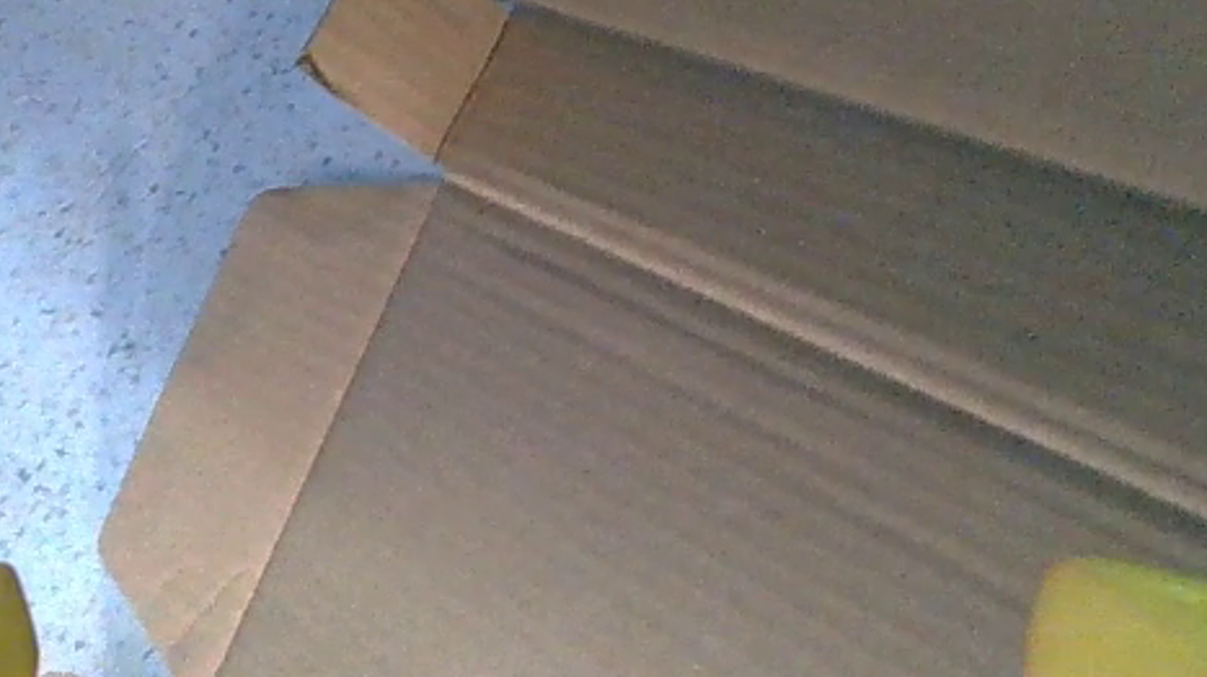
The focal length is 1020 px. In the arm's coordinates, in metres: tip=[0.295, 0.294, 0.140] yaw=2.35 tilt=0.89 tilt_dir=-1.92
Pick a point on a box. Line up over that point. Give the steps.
Box: at (619, 484)
Where the gripper would land: (824, 586)
Error right in the picture ≈ -0.042 m
Error up in the picture ≈ 0.022 m
Picture right, in the arm's axes = (cos(yaw), sin(yaw)) = (cos(2.35), sin(2.35)) = (-0.703, 0.711)
Picture up, in the arm's axes = (-sin(yaw), cos(yaw)) = (-0.711, -0.703)
Move = error right * picture right + error up * picture up = -0.042 * (-0.703, 0.711) + 0.022 * (-0.711, -0.703) = (0.014, -0.045) m
Target = tip + move = (0.295, 0.294) + (0.014, -0.045) = (0.309, 0.249) m
Length of the move = sqrt(0.014^2 + (-0.045)^2) = 0.047 m
Lined up before moving (within 0.02 m)? 0.047 >= 0.02, so no
